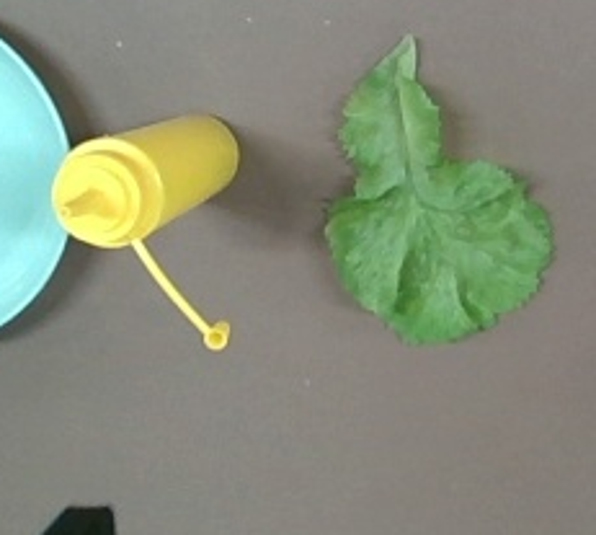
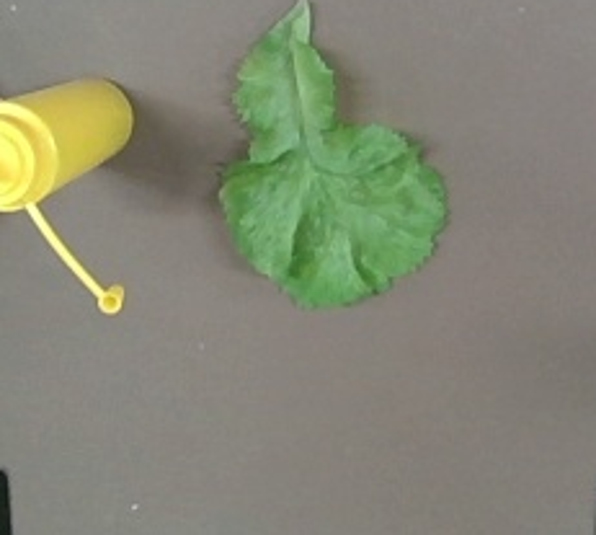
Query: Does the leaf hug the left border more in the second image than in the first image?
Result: yes
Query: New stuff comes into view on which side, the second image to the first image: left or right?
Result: left
